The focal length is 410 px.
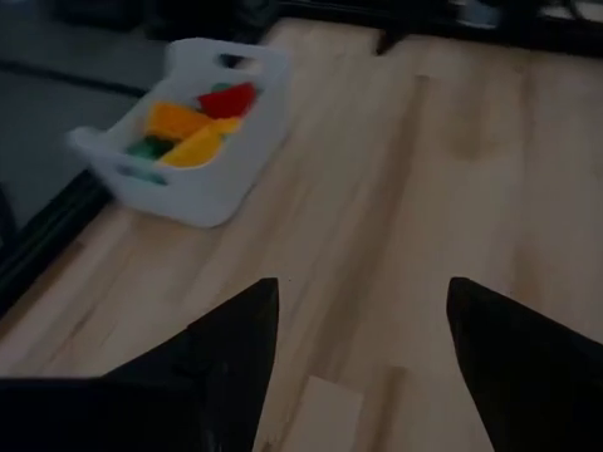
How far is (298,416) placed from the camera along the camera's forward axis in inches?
10.80

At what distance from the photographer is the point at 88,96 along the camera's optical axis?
220.4 centimetres

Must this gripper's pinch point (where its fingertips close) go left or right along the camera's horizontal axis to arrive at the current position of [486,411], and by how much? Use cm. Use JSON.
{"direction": "right", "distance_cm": 2.1}

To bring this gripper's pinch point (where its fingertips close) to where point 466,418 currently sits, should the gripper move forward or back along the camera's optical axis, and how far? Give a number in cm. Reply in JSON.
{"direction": "forward", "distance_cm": 15.4}

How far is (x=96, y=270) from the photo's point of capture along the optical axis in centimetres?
36.8

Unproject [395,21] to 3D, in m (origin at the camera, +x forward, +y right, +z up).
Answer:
(0.617, 0.145, 0.314)

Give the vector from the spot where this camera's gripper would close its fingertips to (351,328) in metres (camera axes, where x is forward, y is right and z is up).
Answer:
(0.204, 0.020, -0.059)

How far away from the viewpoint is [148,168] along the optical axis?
339 mm

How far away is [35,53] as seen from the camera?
254.7 cm

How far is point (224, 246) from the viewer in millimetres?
375

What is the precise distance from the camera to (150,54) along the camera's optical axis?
8.038 ft

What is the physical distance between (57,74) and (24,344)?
2.521 m

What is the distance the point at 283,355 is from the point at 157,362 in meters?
0.251

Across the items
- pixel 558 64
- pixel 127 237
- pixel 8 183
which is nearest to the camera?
pixel 127 237

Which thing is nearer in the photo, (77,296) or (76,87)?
(77,296)

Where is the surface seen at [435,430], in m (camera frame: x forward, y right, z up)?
(0.260, 0.088, -0.135)

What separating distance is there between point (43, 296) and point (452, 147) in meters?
0.419

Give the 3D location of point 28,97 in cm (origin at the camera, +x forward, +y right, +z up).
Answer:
(222.6, -142.3, 67.3)

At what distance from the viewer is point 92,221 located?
0.407 meters

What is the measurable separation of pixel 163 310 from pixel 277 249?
0.106m

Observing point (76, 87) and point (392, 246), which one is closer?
point (392, 246)

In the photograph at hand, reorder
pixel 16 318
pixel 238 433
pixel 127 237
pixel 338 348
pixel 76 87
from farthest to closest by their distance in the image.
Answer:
1. pixel 76 87
2. pixel 127 237
3. pixel 16 318
4. pixel 338 348
5. pixel 238 433

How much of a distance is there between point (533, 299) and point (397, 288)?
0.109m

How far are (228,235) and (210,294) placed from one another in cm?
6.3

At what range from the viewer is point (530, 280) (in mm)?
325

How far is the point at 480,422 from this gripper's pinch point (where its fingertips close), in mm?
213

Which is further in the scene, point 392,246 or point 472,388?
point 392,246
